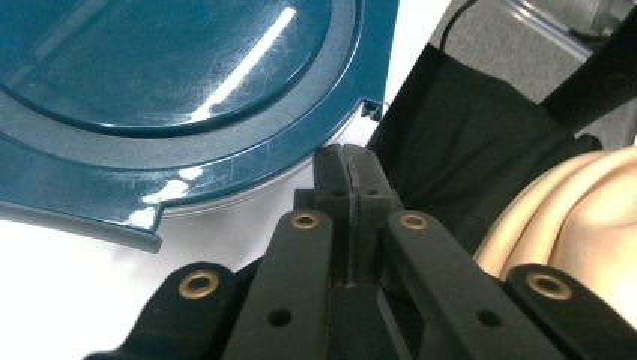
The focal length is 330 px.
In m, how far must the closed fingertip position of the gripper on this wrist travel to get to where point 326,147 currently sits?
0.02

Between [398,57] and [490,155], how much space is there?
15.9 cm

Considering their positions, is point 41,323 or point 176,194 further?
point 41,323

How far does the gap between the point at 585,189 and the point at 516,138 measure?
86 mm

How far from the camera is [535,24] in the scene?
108.2cm

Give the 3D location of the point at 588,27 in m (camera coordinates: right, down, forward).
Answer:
(0.929, -0.527, 1.116)

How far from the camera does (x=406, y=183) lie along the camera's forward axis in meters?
0.30

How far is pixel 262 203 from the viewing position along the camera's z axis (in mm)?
153

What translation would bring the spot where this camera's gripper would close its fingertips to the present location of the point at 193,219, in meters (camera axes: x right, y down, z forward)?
(-0.067, 0.016, 0.036)

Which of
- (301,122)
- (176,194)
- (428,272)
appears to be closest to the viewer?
(428,272)

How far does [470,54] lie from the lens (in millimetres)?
1002

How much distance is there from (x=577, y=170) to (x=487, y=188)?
63 mm

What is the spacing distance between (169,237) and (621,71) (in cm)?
44.9

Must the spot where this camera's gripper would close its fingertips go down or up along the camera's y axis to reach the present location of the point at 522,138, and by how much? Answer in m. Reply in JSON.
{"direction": "up", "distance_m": 0.041}

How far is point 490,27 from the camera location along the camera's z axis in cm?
104.7

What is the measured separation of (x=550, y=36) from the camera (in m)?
1.08

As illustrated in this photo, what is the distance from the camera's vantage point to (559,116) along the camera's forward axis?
1.352 feet

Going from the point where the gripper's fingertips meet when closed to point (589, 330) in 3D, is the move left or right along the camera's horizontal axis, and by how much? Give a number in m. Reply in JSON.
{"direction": "right", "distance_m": 0.033}

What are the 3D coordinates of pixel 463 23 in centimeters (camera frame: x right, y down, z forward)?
(45.8, -49.9, 102.6)

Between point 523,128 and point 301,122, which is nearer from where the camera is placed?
point 301,122

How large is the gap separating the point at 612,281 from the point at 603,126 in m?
1.13

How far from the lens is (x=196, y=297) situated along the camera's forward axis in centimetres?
5.8

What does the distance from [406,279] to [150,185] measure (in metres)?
0.07

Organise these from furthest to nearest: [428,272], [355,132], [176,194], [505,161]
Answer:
[505,161], [355,132], [176,194], [428,272]

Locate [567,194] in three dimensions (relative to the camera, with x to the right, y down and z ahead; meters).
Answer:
(0.179, 0.010, 0.232)

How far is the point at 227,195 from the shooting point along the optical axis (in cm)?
9.8

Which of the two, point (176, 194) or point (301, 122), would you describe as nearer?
point (176, 194)
